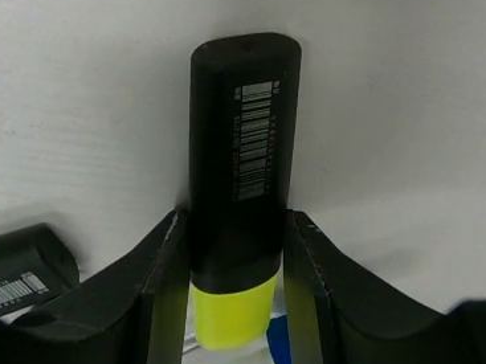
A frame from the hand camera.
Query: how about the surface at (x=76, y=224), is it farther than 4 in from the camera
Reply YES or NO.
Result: YES.
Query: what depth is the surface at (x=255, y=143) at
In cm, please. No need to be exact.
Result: 12 cm.
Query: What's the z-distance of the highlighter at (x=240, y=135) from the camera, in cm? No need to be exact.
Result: 11 cm.
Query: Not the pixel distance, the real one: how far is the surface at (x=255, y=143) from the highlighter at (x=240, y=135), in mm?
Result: 5 mm.
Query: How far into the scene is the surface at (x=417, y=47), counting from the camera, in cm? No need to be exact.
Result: 12 cm.
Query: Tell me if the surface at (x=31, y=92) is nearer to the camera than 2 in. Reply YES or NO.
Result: NO.
